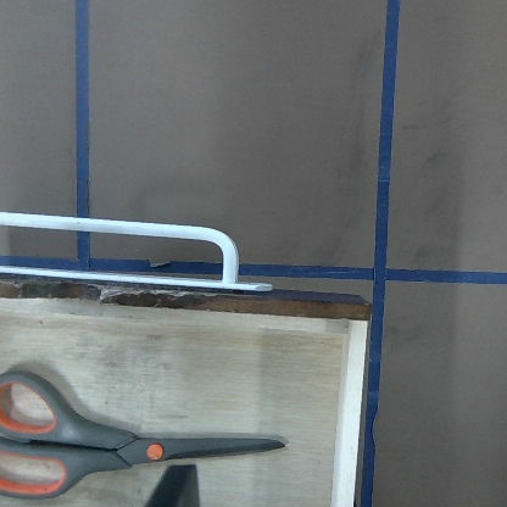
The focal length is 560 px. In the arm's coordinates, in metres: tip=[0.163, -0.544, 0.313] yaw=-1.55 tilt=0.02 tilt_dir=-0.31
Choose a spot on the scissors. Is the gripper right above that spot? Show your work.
Scissors: pixel (60, 447)
Where the gripper would land: (345, 351)
Error right in the picture ≈ -0.177 m
Error up in the picture ≈ -0.065 m
Picture right, in the arm's axes = (cos(yaw), sin(yaw)) = (cos(-1.55), sin(-1.55)) = (0.021, -1.000)
Picture up, in the arm's axes = (-sin(yaw), cos(yaw)) = (1.000, 0.021)
Move = error right * picture right + error up * picture up = -0.177 * (0.021, -1.000) + (-0.065) * (1.000, 0.021) = (-0.069, 0.176) m
Goal = tip + move = (0.163, -0.544) + (-0.069, 0.176) = (0.094, -0.368) m
Length of the move = sqrt((-0.069)^2 + 0.176^2) = 0.189 m
Lined up (within 0.02 m)? 0.189 >= 0.02, so no
